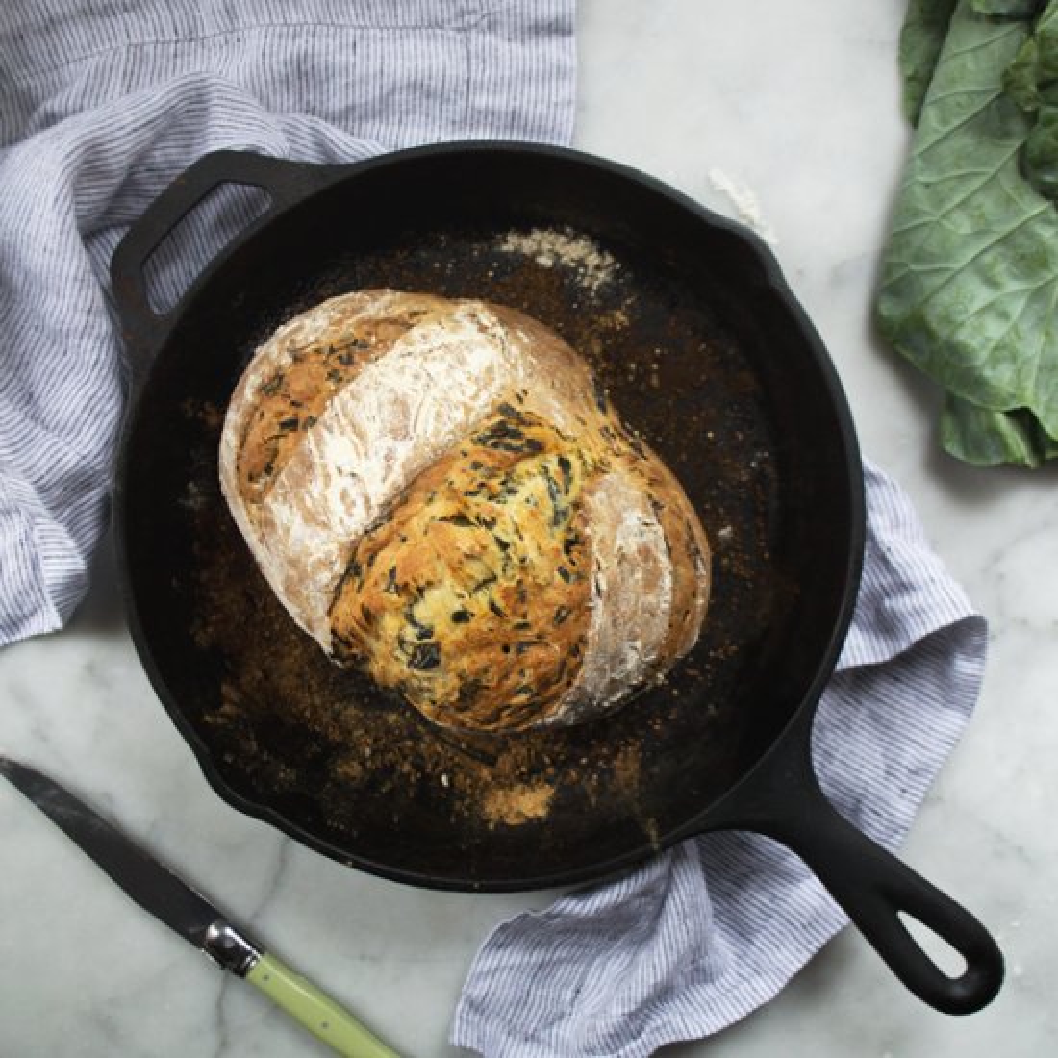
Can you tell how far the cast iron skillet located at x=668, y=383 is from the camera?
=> Approximately 31.8 inches
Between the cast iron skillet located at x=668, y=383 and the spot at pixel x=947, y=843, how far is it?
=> Approximately 9.5 inches
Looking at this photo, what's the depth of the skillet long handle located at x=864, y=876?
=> Approximately 28.5 inches
